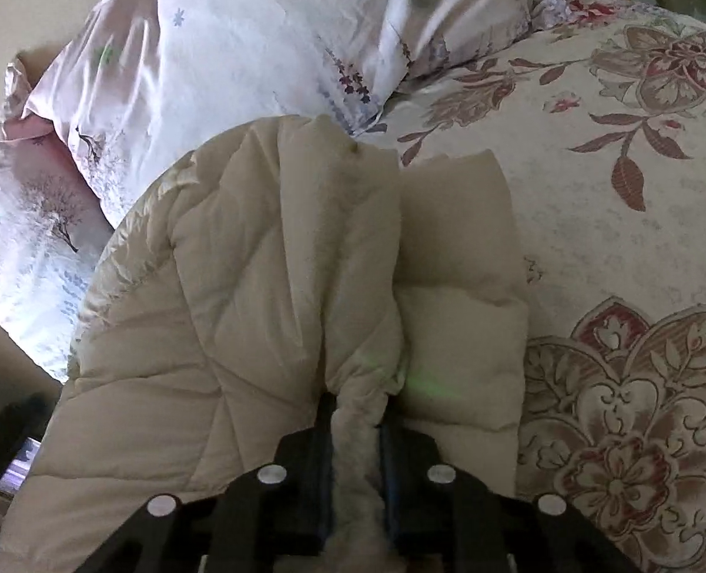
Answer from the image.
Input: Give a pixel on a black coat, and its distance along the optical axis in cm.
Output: No black coat in this image
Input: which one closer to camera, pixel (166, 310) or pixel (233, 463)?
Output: Pixel (233, 463)
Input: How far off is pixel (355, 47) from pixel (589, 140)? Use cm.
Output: Around 20 centimetres
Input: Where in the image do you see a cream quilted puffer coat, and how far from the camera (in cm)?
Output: (254, 265), 12 centimetres
